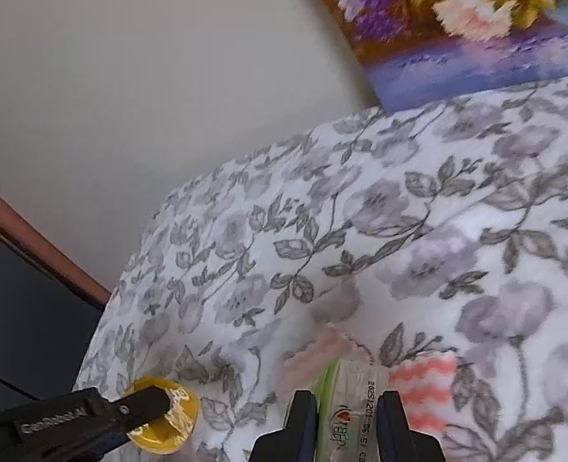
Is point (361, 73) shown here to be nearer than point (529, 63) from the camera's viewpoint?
No

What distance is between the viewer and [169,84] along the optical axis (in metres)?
0.623

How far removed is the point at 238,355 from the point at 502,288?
22.9cm

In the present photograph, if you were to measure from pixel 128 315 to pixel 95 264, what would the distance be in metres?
0.923

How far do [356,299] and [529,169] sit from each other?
18.8 centimetres

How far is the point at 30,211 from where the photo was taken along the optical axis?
1.170m

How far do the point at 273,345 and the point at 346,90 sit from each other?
386 millimetres

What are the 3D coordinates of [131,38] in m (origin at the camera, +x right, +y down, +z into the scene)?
(-0.264, -0.333, 0.565)

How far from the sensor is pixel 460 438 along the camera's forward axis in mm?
185

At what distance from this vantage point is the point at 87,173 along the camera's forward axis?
0.899 metres

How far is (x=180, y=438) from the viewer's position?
0.200 m

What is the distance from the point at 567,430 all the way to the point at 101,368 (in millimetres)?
591

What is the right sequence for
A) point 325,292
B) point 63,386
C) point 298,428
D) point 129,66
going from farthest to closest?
point 63,386
point 129,66
point 325,292
point 298,428

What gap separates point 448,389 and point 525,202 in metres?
0.157

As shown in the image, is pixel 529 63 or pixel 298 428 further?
pixel 529 63

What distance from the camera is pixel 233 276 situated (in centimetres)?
43.9

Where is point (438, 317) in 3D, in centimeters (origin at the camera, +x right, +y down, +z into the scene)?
(10.8, 5.9, 24.9)

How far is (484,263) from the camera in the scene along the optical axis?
252 millimetres

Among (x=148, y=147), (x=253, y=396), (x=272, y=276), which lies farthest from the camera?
(x=148, y=147)

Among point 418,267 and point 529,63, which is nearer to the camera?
point 418,267

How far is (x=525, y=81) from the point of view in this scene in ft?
1.152

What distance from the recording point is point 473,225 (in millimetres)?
269

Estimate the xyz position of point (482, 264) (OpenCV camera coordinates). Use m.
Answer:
(0.143, 0.020, 0.254)
